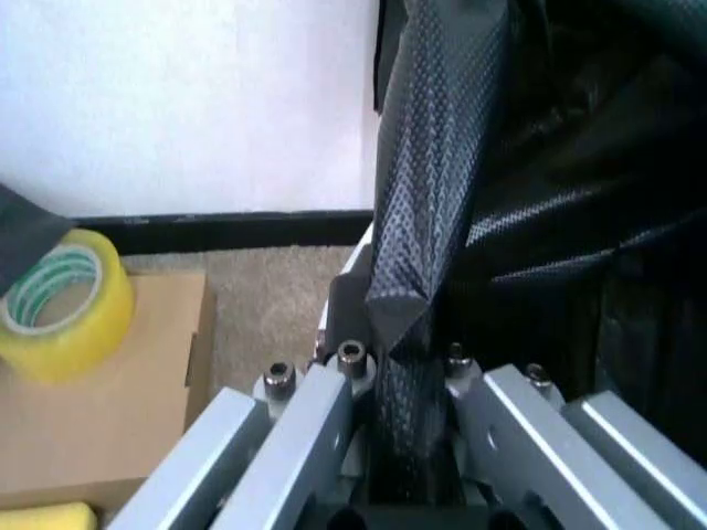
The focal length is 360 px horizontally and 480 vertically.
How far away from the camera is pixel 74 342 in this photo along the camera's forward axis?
33.4 cm

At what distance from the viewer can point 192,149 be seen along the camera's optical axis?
424 mm

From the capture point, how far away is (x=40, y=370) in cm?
32.8

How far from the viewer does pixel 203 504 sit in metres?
0.065

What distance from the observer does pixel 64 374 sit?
0.340 meters

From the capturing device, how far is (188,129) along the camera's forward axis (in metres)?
0.407

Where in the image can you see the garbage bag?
(435,188)

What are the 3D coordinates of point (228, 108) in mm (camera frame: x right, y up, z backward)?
(-139, 134, -399)

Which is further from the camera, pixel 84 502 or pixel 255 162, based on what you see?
pixel 255 162

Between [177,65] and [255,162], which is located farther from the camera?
[255,162]

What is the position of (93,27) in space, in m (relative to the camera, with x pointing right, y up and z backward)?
(-0.244, 0.171, -0.334)

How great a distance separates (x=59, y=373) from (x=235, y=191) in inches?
9.45

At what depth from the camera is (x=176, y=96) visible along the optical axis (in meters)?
0.382

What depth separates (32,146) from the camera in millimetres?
389

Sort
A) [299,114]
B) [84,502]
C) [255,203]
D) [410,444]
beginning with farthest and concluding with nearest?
[255,203] > [299,114] > [84,502] > [410,444]

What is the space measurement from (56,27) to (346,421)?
415 mm

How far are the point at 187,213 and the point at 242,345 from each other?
0.521ft

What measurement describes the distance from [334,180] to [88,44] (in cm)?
28.2
